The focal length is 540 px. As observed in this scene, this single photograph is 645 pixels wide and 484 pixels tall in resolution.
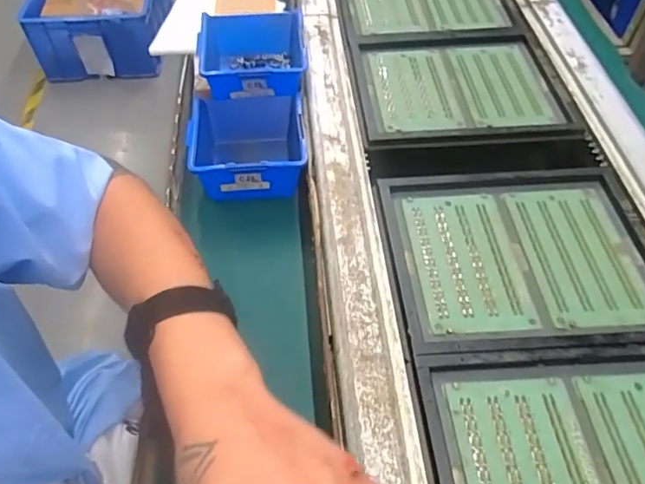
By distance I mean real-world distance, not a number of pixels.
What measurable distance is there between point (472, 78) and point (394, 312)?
0.327m

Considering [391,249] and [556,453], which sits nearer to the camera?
[556,453]

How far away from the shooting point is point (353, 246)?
0.466 metres

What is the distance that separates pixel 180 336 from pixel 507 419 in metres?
0.237

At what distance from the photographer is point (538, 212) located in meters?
0.508

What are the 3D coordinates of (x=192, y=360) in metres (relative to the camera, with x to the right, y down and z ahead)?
(-0.073, 0.066, 0.298)

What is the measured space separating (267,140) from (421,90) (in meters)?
0.185

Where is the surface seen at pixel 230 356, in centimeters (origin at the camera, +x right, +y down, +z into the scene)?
(-5.3, 6.5, 30.3)

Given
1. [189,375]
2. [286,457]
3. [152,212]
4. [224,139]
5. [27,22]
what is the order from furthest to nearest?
1. [27,22]
2. [224,139]
3. [152,212]
4. [189,375]
5. [286,457]

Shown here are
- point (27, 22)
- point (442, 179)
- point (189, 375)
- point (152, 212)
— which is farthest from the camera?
point (27, 22)

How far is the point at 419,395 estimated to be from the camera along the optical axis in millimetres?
395

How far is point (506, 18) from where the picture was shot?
2.237ft

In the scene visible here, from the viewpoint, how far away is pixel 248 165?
0.523m

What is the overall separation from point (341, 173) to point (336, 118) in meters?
0.078

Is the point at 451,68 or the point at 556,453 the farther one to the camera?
the point at 451,68

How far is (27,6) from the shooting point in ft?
5.399

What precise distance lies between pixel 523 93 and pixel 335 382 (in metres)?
0.395

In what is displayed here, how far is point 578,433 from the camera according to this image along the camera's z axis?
0.386m

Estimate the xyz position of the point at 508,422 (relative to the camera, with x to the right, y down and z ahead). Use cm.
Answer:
(12.9, 12.6, 38.9)

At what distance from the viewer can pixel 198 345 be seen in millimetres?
305

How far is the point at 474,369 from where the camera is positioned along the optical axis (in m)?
0.411

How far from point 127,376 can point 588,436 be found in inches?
16.91

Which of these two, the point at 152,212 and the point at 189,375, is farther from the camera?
the point at 152,212
